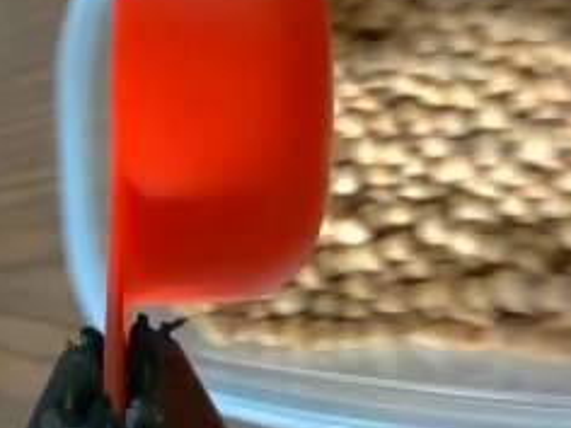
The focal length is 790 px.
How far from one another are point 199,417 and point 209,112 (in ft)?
0.117

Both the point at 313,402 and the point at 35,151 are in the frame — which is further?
the point at 35,151

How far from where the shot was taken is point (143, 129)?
0.091 metres

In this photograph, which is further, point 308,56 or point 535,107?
point 535,107

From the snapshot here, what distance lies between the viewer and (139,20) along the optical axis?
0.092 m

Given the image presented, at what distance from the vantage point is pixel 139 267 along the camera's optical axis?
9.5 centimetres

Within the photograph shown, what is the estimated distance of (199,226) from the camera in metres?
0.096

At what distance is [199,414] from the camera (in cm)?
7.7

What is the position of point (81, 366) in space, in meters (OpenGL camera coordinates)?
(-0.023, -0.018, -0.090)

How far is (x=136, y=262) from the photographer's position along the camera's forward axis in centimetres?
9.5

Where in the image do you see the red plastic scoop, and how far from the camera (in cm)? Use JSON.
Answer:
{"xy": [216, 107], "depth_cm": 9.4}

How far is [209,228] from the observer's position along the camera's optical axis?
97 millimetres

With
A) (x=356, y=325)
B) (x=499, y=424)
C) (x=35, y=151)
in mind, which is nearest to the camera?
(x=499, y=424)

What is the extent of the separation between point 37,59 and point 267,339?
167 millimetres

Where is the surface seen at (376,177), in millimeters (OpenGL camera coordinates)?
(18, 8, -174)

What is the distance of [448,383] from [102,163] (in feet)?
0.298

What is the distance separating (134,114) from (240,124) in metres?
0.013

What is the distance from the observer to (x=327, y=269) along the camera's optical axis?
18.2cm
